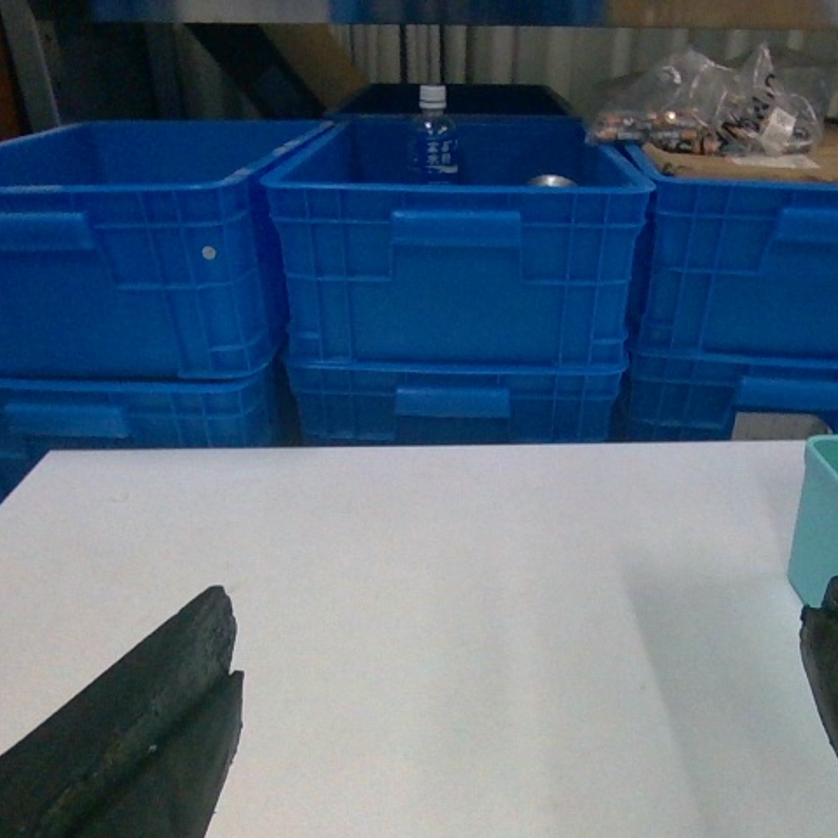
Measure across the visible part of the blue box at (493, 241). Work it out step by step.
Real size ≈ 28.9 cm
Endpoints: (281, 241), (634, 241)
Size in the image = 634 - 281 = 353 px
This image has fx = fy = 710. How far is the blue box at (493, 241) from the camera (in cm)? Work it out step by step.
Distance = focal length * real size / size in the image = 710 * 28.9 / 353 = 58.1 cm
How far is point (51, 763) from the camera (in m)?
0.068
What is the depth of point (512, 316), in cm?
61.1
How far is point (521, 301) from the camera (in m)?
0.604
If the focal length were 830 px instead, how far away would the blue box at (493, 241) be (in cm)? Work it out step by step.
Distance = focal length * real size / size in the image = 830 * 28.9 / 353 = 68.0 cm
